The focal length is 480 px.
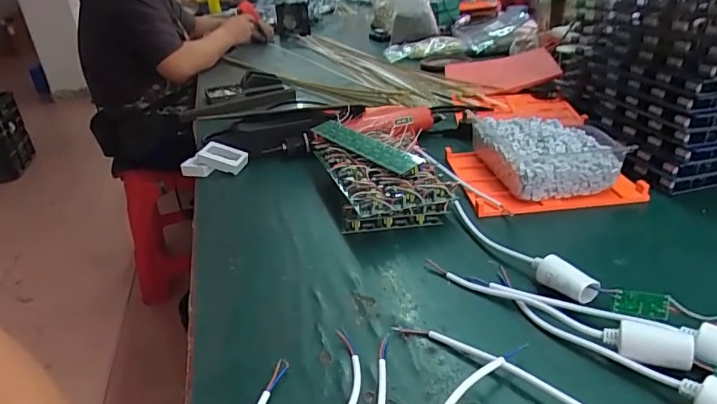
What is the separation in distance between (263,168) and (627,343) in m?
0.516

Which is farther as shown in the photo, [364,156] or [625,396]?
[364,156]

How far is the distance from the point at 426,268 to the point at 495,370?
13.3 cm

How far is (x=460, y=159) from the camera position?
2.138 feet

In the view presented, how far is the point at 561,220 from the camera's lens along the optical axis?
1.696 feet

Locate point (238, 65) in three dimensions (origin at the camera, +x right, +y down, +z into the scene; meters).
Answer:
(-0.358, -0.406, 1.415)

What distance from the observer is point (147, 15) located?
142.5 centimetres

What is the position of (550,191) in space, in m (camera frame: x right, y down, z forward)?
(0.208, -0.011, 0.515)

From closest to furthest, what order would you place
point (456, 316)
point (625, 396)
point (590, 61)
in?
point (625, 396), point (456, 316), point (590, 61)

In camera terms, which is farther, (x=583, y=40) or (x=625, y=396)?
(x=583, y=40)

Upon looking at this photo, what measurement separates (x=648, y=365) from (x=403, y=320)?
17.2 centimetres

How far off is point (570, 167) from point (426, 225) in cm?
16.6

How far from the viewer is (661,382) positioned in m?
0.309

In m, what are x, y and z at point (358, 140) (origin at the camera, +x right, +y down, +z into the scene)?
(0.000, -0.077, 0.595)

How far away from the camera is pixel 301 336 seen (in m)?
0.381

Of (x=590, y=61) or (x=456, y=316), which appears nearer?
(x=456, y=316)

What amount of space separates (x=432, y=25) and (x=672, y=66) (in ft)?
2.688

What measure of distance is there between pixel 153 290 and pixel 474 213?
51.85 inches

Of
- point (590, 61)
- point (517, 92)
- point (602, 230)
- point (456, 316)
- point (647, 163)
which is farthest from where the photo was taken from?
point (517, 92)

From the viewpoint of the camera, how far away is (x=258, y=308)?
418mm

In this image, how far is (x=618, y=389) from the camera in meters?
0.320

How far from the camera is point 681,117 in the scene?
502mm

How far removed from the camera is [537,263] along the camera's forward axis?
1.349 ft
